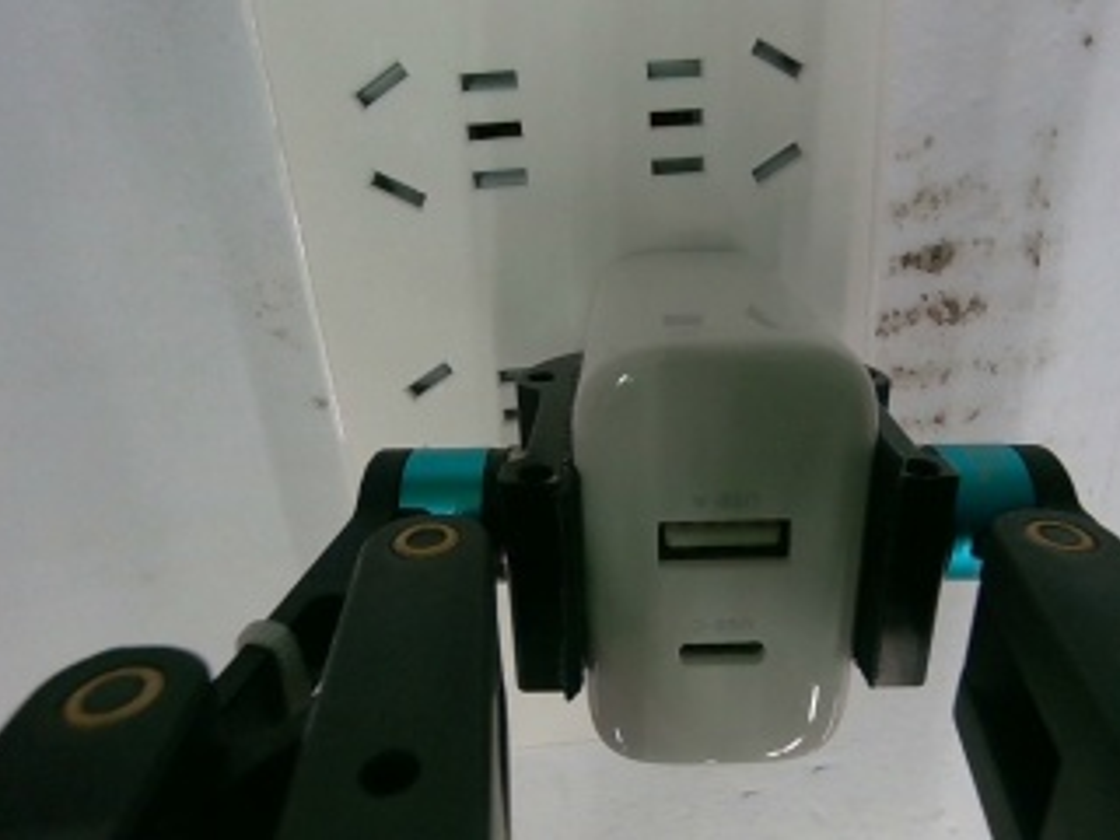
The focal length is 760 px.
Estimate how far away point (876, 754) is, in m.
0.19
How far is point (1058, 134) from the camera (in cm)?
13.8
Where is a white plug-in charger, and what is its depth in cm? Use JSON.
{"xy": [722, 411], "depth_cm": 7.7}
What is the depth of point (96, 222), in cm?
13.1
